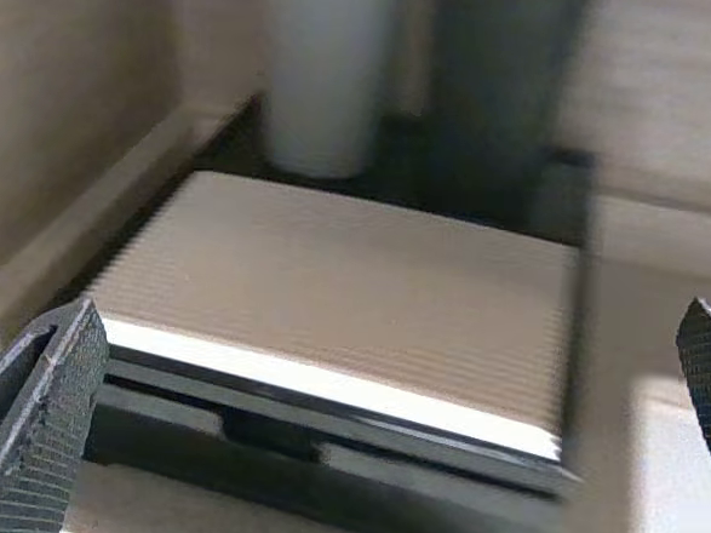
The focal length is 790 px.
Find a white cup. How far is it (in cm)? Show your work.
Pixel: (330, 55)
Endpoints: (268, 50), (393, 50)
Apparent span = 393 - 268 = 125 px
Actual span ~ 6.1 cm
Depth = focal length * actual span / apparent span = 790 * 6.1 / 125 = 38.6 cm
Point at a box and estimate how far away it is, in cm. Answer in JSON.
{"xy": [353, 282], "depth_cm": 35.0}
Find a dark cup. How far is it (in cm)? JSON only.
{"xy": [498, 79], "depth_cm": 37.4}
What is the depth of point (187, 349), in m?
0.31
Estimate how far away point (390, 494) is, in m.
0.31
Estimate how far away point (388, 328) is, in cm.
32.7
